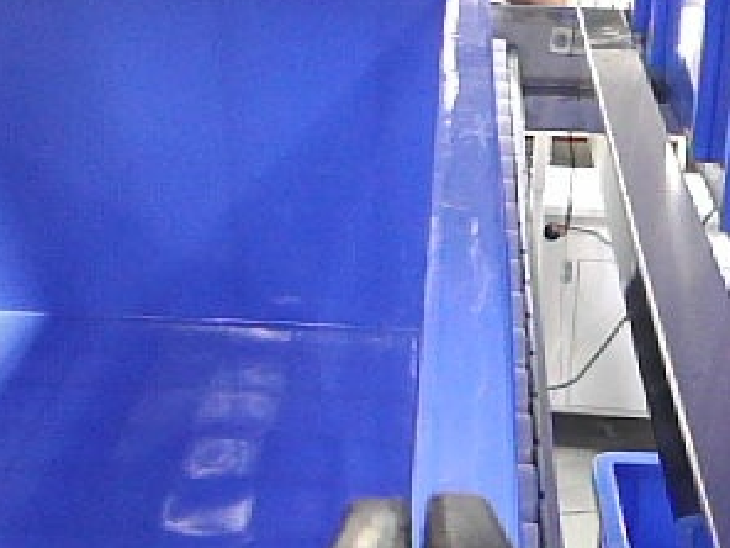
Operator: The spot at pixel (171, 522) — depth?
Robot: 45.7 cm
Operator: How far does the camera sit from the spot at pixel (139, 112)?
Robot: 54.3 cm
Operator: What's the depth of the spot at pixel (240, 438) in this frame?
Robot: 50.4 cm
Operator: How far is the spot at pixel (48, 181) from me, looking through this camera?
Robot: 56.2 cm
